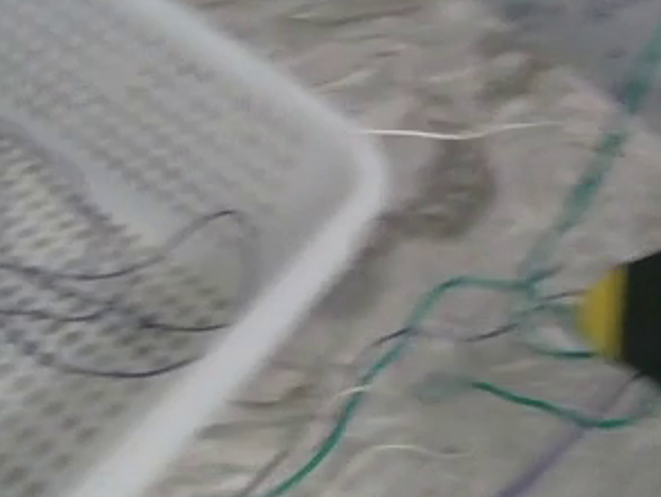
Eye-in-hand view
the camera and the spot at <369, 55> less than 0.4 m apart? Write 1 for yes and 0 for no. 0
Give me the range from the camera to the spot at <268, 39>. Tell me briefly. Roughly 0.592 m from the viewpoint.
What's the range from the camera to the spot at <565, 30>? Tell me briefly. Around 0.728 m.
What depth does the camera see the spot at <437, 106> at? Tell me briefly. That's 0.594 m.
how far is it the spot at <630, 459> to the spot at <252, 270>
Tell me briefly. Approximately 0.216 m.
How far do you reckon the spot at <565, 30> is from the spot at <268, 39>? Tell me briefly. approx 0.275 m
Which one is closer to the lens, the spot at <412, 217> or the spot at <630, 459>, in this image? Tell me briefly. That would be the spot at <630, 459>.
